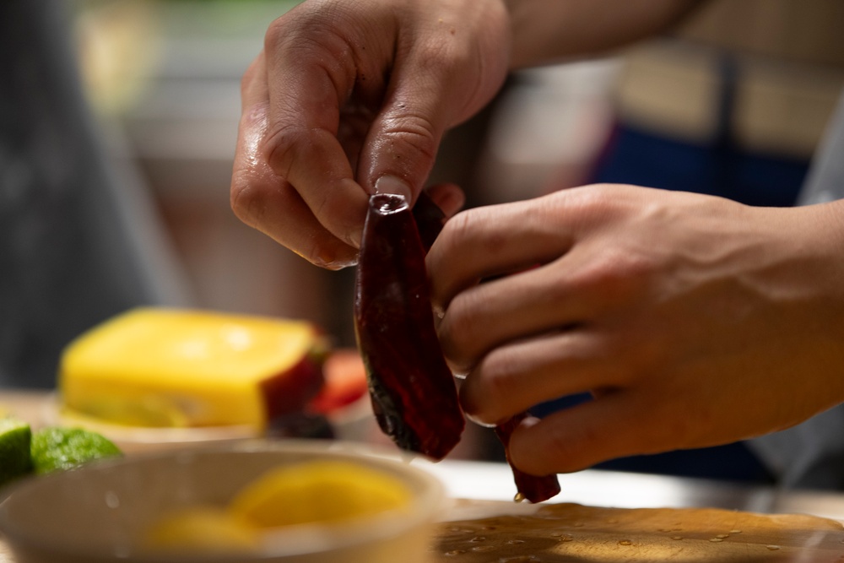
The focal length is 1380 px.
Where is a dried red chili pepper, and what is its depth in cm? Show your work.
Location: (505, 430)
Edge pixels: (421, 194), (540, 500)
Size in the image = sqrt((540 - 421)^2 + (500 - 194)^2) = 328 px
Actual size ≈ 11.2 cm
Distance from the camera = focal length * actual size / size in the image = 1380 * 11.2 / 328 = 47.1 cm
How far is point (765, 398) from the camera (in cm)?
42.8
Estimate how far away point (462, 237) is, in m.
0.438
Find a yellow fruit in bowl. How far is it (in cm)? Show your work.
Location: (318, 495)
Edge pixels: (230, 503), (406, 486)
Size in the image = sqrt((406 - 230)^2 + (503 - 486)^2) = 177 px
Actual size ≈ 5.0 cm
Distance from the camera = focal length * actual size / size in the image = 1380 * 5.0 / 177 = 39.0 cm
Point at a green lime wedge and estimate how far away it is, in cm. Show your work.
Location: (68, 448)
Edge pixels: (32, 452), (119, 448)
Size in the image = sqrt((119 - 32)^2 + (452 - 448)^2) = 87 px
Actual size ≈ 3.1 cm
Distance from the camera = focal length * actual size / size in the image = 1380 * 3.1 / 87 = 49.2 cm
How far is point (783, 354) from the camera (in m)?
0.427
